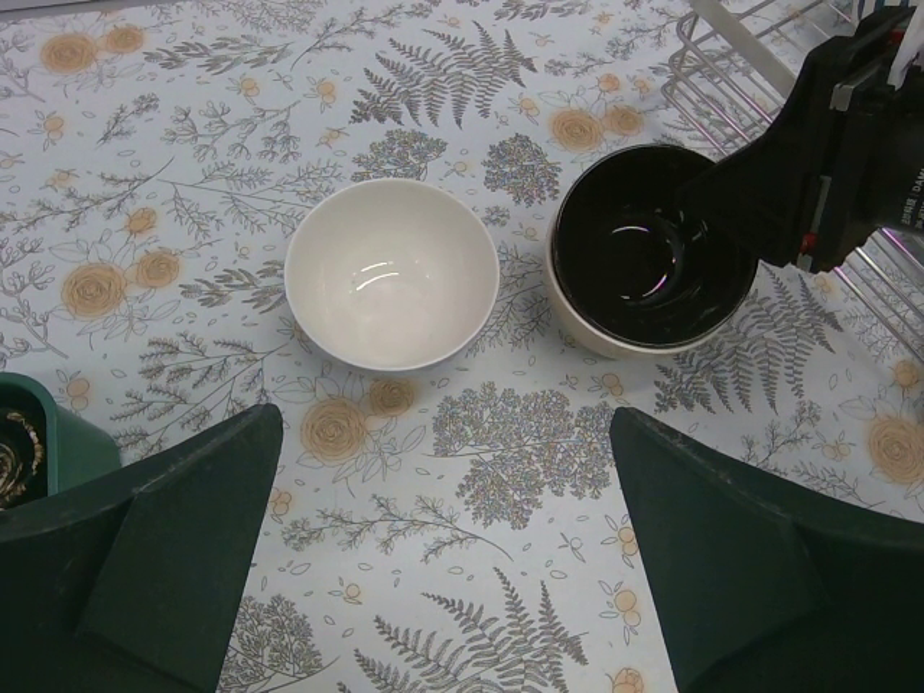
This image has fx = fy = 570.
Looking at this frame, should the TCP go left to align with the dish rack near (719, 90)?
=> no
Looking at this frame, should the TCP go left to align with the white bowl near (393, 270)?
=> yes
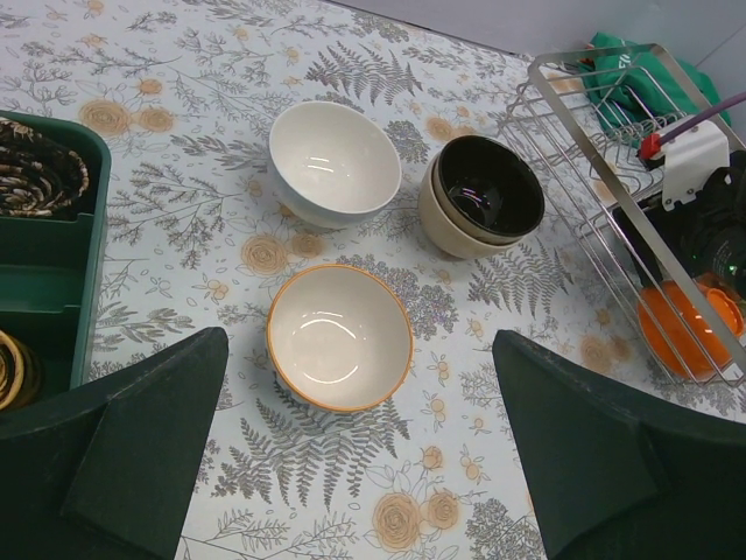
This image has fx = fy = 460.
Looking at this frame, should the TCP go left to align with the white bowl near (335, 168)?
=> yes
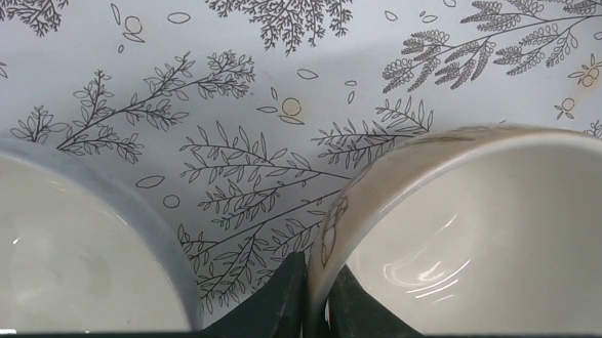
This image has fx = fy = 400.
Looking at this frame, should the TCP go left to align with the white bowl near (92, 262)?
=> yes
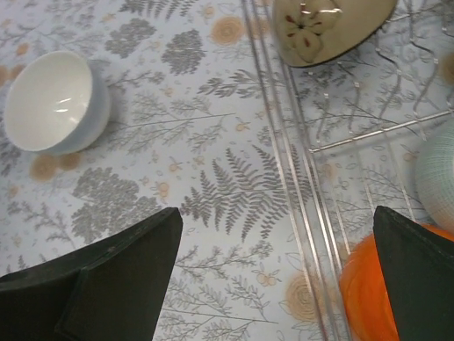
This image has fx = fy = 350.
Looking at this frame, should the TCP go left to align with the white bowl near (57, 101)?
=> yes
